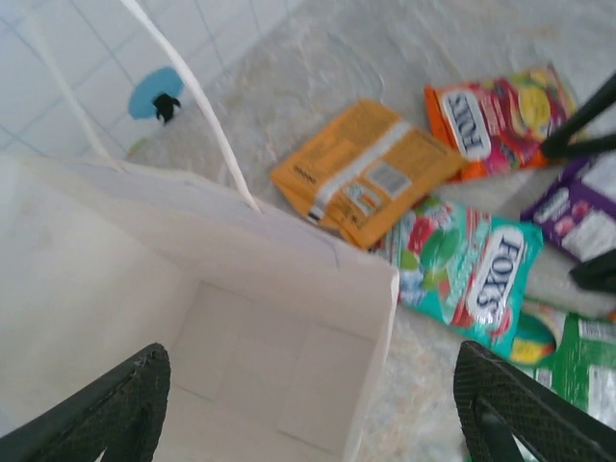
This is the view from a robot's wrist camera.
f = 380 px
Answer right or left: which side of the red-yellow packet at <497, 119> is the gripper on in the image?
left
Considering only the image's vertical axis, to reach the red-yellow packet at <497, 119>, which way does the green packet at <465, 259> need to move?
up
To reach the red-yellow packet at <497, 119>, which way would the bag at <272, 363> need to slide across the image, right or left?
right
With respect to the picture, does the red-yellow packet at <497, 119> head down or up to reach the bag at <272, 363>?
down
